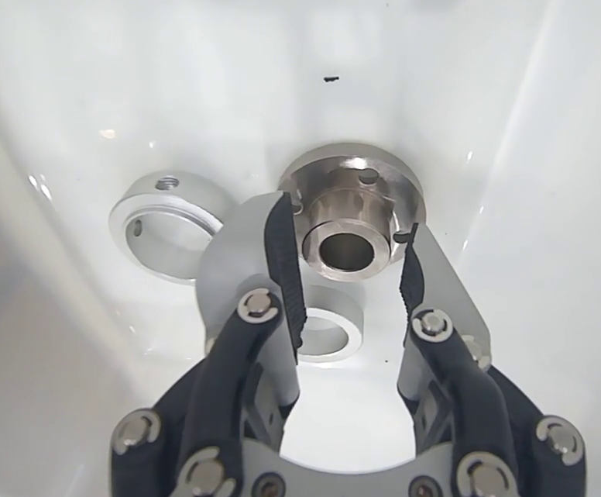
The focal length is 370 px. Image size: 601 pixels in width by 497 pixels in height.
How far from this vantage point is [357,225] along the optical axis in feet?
0.388

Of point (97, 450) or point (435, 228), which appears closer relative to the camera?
point (435, 228)

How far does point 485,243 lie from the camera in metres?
0.144

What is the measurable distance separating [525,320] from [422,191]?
4.10 inches

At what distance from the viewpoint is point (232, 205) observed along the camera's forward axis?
14.6 cm

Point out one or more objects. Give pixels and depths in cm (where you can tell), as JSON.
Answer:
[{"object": "plain silver ring", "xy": [329, 330]}, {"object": "steel flanged bushing", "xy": [352, 184], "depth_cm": 12.1}]

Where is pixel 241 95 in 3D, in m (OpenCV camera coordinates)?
(-0.018, -0.048, 0.116)

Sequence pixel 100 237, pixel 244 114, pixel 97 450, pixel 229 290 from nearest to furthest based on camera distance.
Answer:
pixel 229 290, pixel 244 114, pixel 100 237, pixel 97 450

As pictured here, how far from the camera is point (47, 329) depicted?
0.203 metres

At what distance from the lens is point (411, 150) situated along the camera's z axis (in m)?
0.120

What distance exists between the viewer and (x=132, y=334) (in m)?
0.230

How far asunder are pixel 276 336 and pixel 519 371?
192 mm

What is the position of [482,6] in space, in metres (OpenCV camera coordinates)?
(0.047, -0.064, 0.088)

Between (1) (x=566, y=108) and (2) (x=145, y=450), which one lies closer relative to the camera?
(2) (x=145, y=450)

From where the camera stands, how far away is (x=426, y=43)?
9.7 centimetres

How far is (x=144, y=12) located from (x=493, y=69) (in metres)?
0.100

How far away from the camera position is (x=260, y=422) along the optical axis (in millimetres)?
82

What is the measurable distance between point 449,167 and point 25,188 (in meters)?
0.166
